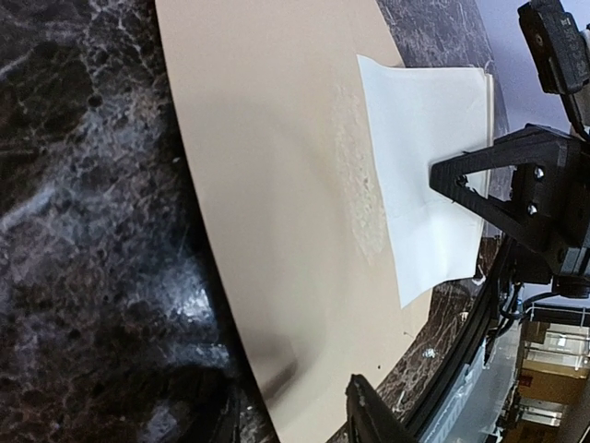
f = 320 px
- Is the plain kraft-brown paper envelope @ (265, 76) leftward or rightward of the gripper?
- For the plain kraft-brown paper envelope @ (265, 76), it's left.
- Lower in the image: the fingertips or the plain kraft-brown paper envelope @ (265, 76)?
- In the image, the fingertips appear lower than the plain kraft-brown paper envelope @ (265, 76).
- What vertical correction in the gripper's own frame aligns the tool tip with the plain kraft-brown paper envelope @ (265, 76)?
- The up/down offset of the plain kraft-brown paper envelope @ (265, 76) from the tool axis, in the gripper frame, is 4 inches up.
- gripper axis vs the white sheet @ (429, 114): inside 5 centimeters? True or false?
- False
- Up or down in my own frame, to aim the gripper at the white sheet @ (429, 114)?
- In the end effector's frame, the vertical direction toward the white sheet @ (429, 114) is up.
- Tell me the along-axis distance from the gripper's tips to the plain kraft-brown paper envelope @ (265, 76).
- The plain kraft-brown paper envelope @ (265, 76) is 2 inches ahead.
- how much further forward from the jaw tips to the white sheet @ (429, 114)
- About 4 inches along the axis.
